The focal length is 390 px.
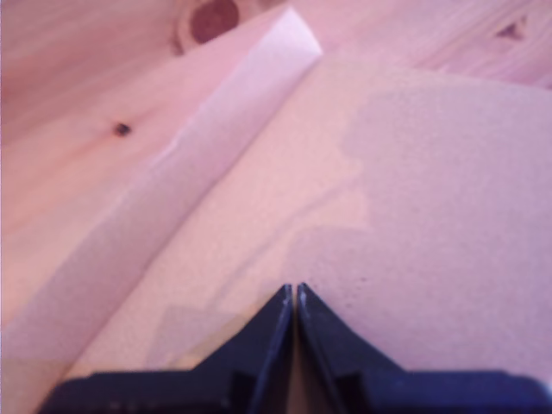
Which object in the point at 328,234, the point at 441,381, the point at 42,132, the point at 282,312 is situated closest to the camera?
the point at 441,381

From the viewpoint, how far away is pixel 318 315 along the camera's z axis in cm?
10.5

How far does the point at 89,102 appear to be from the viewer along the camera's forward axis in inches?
8.59

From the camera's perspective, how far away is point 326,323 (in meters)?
0.100

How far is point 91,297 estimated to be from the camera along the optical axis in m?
0.180

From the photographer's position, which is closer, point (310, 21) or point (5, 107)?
point (5, 107)

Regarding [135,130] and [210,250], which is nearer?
[210,250]

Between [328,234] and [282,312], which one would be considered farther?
[328,234]

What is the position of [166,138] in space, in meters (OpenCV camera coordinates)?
(-0.063, -0.040, 0.213)

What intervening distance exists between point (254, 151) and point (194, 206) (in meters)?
0.043

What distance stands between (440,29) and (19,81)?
0.252m

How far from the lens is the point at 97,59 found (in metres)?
0.227

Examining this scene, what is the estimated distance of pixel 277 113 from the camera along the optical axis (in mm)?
220

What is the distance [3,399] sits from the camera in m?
0.163

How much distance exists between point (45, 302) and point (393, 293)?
0.505 feet

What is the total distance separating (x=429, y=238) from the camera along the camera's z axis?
0.175m

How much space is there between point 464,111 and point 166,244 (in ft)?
0.570

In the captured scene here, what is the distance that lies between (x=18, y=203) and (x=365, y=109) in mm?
188

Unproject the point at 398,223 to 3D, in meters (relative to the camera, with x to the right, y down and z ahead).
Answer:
(0.054, 0.006, 0.180)

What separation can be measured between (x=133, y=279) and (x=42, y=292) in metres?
0.039

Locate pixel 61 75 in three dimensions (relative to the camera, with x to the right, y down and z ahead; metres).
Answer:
(-0.125, -0.077, 0.223)

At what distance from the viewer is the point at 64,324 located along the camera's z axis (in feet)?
0.574

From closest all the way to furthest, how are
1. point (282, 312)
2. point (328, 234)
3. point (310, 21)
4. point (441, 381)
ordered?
point (441, 381), point (282, 312), point (328, 234), point (310, 21)
